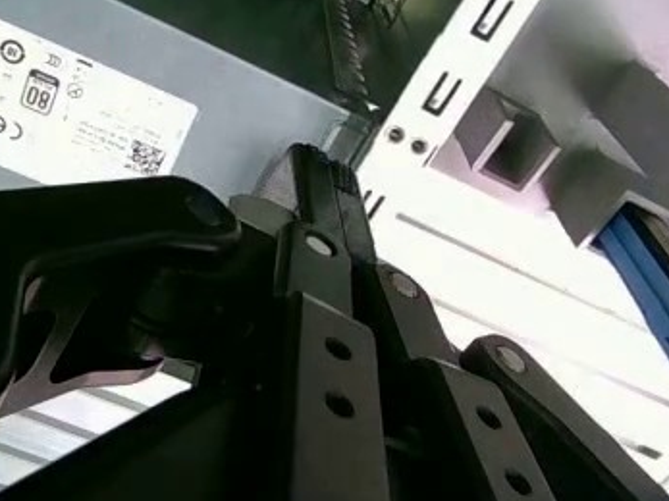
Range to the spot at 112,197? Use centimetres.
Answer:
about 10.5 centimeters
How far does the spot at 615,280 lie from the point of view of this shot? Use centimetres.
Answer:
about 44.5 centimeters
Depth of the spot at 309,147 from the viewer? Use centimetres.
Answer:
about 16.6 centimeters
